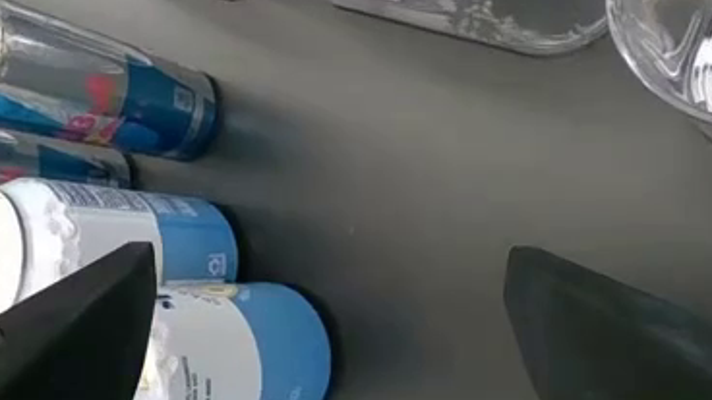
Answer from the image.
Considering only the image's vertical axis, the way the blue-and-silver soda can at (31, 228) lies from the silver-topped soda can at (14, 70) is down.
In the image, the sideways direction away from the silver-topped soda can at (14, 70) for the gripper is right.
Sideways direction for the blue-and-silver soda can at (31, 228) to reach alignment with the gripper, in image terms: right.
